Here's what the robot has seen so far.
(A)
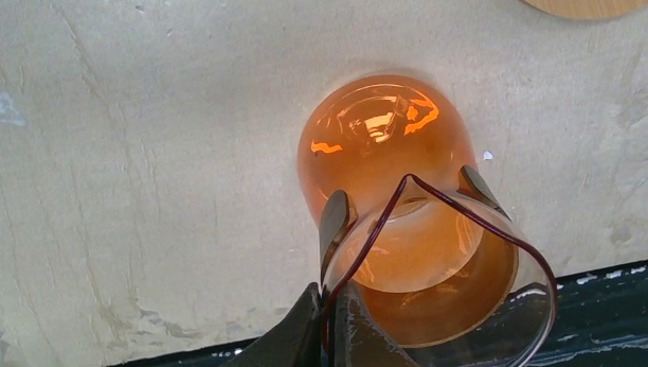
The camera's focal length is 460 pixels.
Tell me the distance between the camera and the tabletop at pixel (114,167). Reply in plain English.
From the lens, the tabletop at pixel (114,167) is about 25.8cm away.

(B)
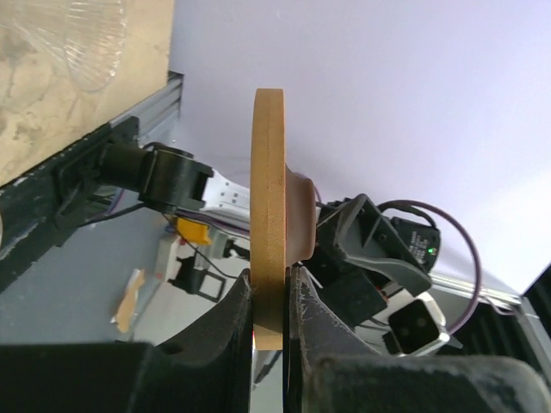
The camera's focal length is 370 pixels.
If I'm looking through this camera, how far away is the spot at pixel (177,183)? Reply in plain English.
The spot at pixel (177,183) is at a depth of 50.0cm.

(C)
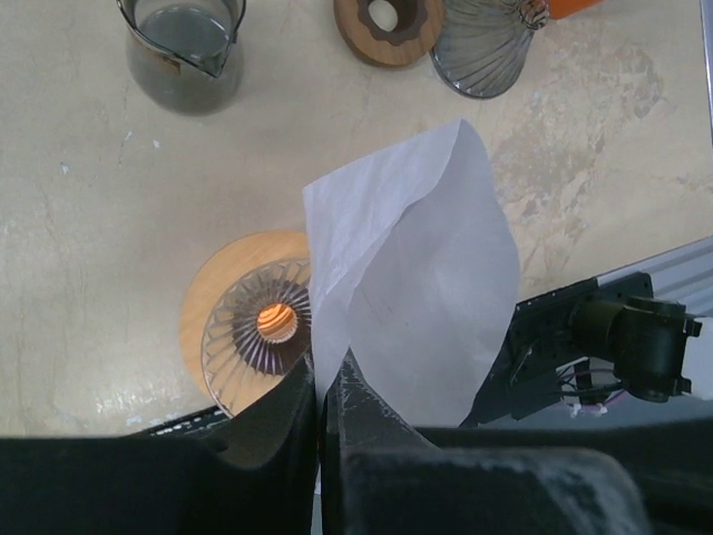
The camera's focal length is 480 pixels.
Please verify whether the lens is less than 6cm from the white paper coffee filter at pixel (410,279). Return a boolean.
False

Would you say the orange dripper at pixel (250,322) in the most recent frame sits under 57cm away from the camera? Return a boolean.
True

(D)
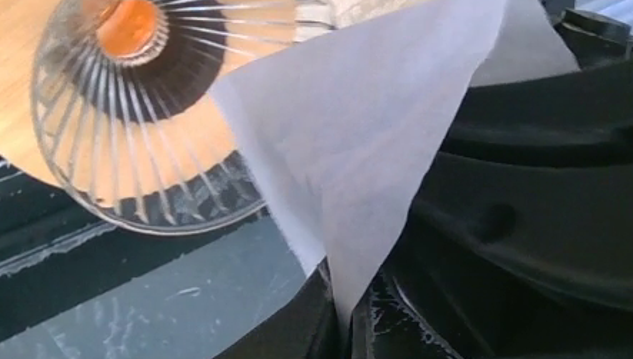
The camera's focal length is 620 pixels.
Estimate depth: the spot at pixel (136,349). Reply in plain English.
The spot at pixel (136,349) lies at roughly 45.5cm from the camera.

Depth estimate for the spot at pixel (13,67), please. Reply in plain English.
The range from the camera to the spot at pixel (13,67) is 20.3cm.

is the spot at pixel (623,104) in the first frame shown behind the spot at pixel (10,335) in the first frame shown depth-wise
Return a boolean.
False

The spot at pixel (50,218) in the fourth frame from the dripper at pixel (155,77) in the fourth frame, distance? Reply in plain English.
The 3D distance between the spot at pixel (50,218) in the fourth frame and the dripper at pixel (155,77) in the fourth frame comes to 18.3cm.

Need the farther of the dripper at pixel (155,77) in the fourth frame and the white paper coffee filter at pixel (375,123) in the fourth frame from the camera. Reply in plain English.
Between the dripper at pixel (155,77) in the fourth frame and the white paper coffee filter at pixel (375,123) in the fourth frame, the greater distance from the camera belongs to the dripper.

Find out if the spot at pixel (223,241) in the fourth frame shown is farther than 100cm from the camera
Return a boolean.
False

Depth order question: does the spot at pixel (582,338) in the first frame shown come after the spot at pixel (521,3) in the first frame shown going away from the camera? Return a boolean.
True

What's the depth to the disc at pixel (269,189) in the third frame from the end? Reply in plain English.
The depth at the disc at pixel (269,189) in the third frame from the end is 12.4cm.

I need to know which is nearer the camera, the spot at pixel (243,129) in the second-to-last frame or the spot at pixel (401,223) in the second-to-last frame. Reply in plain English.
Of the spot at pixel (401,223) in the second-to-last frame and the spot at pixel (243,129) in the second-to-last frame, the one nearer the lens is the spot at pixel (401,223) in the second-to-last frame.

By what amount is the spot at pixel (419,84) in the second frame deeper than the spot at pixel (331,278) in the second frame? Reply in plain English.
Relative to the spot at pixel (331,278) in the second frame, the spot at pixel (419,84) in the second frame is further back by 33.6cm.

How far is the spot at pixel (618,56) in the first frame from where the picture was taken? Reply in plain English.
The depth of the spot at pixel (618,56) in the first frame is 22.4cm.

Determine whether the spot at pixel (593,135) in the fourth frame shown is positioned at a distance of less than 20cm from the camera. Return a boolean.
True

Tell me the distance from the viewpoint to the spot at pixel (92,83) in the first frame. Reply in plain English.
Looking through the camera, the spot at pixel (92,83) in the first frame is about 23.8cm away.

